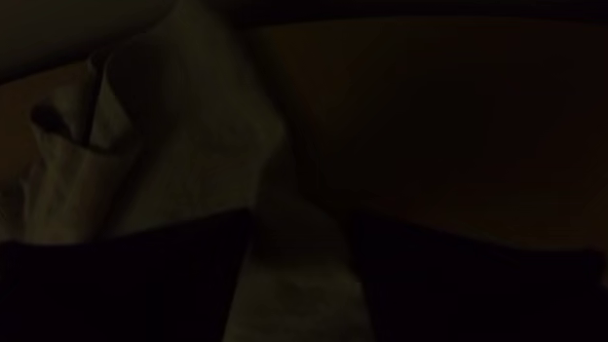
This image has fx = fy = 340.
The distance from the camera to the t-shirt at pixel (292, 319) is 10.0 centimeters.
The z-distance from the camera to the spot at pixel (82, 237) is 11.2 centimeters.
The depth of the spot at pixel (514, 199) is 11.2 centimeters.
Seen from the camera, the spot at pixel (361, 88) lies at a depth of 12.8 centimeters.
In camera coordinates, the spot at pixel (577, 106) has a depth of 11.2 centimeters.
